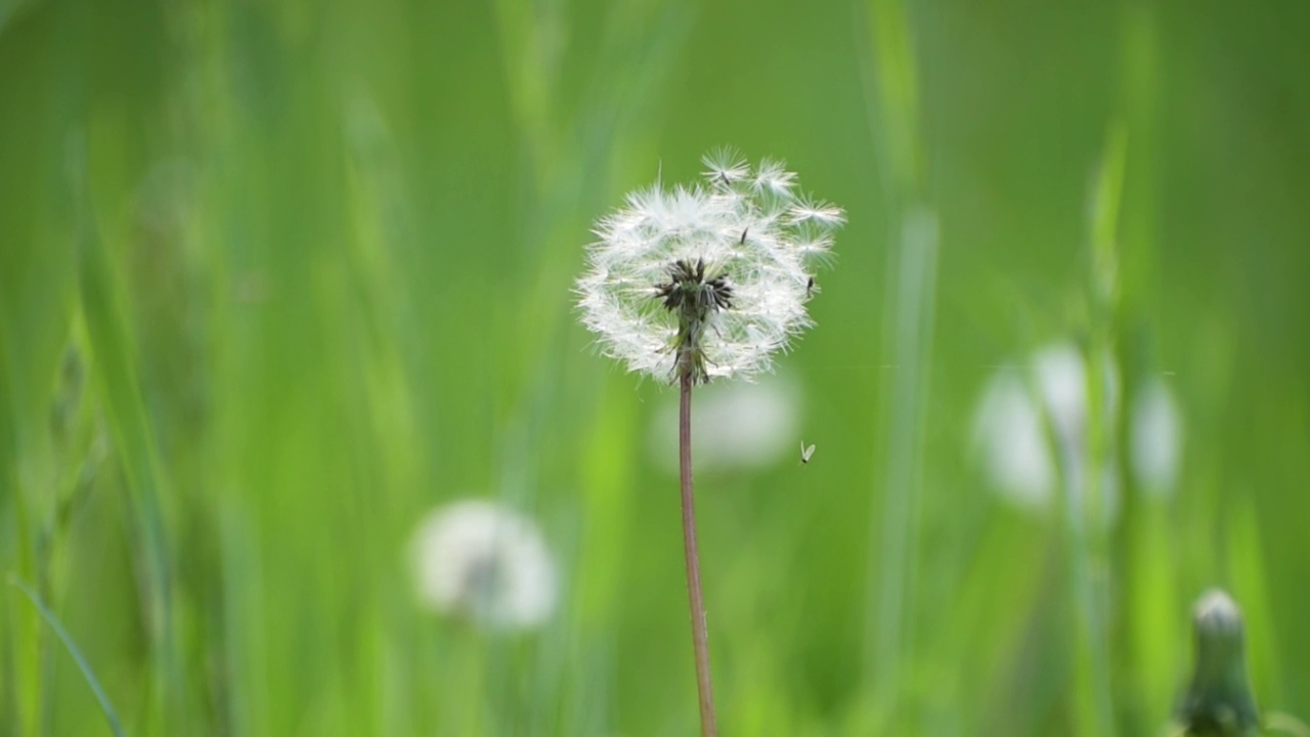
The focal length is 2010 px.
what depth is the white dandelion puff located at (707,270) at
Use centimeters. approximately 33.8cm
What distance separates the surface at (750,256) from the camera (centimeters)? approximately 34.7cm
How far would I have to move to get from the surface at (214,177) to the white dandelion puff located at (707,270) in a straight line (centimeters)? approximately 20.3cm
